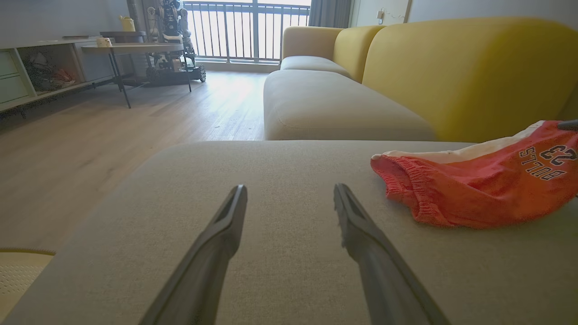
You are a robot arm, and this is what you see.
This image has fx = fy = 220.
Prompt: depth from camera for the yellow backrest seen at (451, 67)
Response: Estimated at 28.9 in.

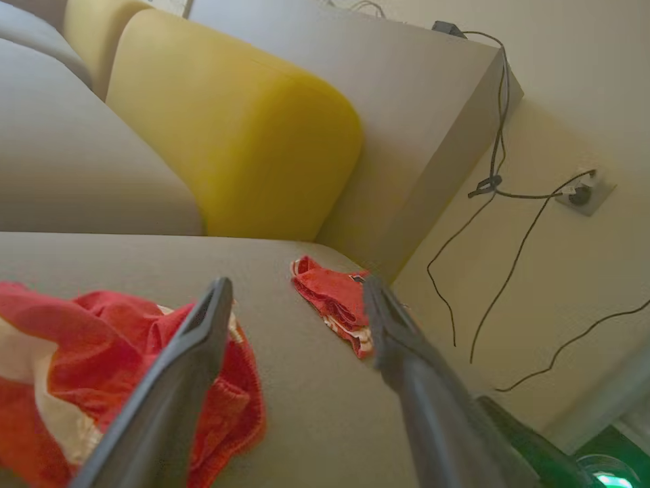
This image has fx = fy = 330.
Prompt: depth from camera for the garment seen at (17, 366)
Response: Estimated at 6.5 in.

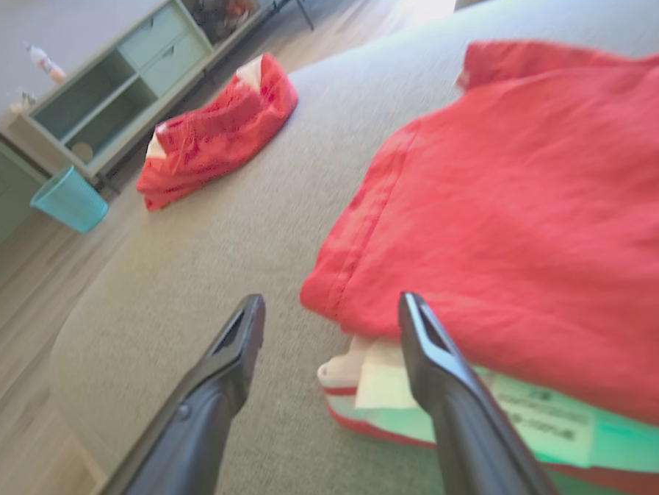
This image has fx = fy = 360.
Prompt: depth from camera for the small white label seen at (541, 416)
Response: Estimated at 3.7 in.

